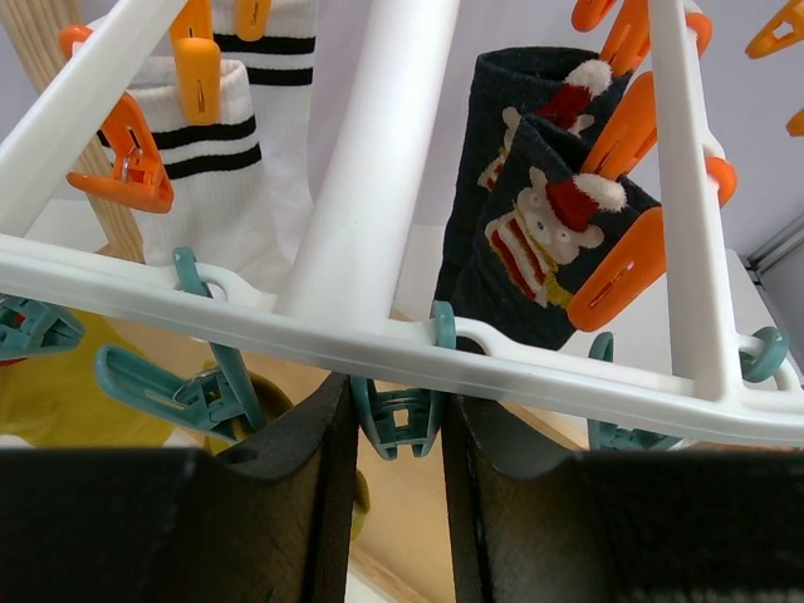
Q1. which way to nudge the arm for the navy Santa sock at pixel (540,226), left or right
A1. Right.

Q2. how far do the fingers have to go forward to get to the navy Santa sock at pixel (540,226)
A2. 10.1 centimeters.

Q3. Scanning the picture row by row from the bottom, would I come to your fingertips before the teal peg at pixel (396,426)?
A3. No.

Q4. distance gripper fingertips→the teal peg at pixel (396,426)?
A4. 2.7 centimeters.

